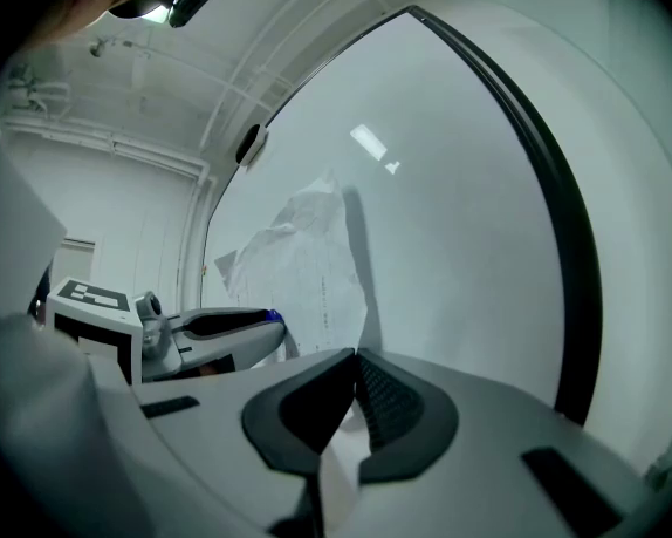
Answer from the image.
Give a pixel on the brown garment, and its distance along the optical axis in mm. The camera can't see the brown garment from here.
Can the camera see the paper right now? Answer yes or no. yes
